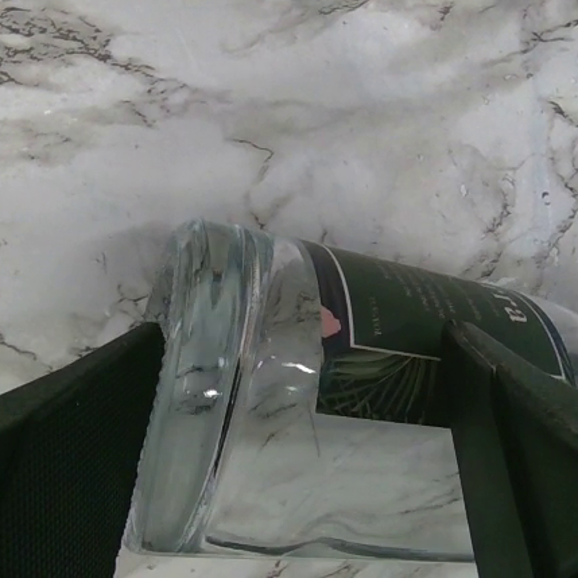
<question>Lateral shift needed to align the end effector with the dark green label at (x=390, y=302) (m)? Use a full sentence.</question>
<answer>The lateral move that lines the hand up with the dark green label is 0.022 m right.</answer>
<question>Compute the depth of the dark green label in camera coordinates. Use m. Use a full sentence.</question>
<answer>The photo places the dark green label at a depth of 0.145 m.</answer>
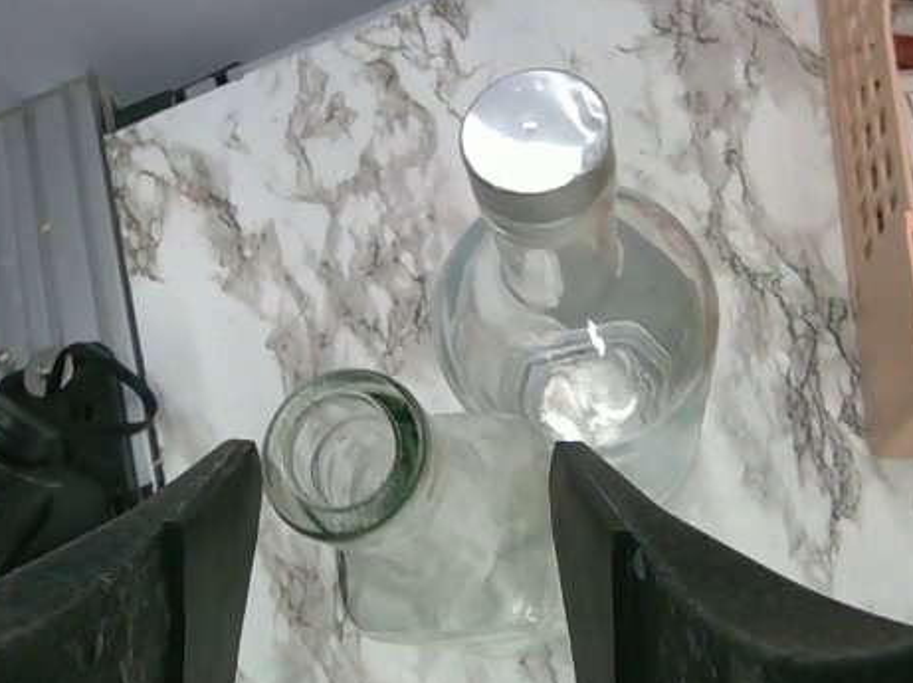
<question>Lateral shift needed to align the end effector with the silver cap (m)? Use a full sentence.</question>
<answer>The lateral move that lines the hand up with the silver cap is 0.026 m right.</answer>
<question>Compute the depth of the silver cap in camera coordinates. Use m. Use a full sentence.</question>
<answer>The photo places the silver cap at a depth of 0.184 m.</answer>
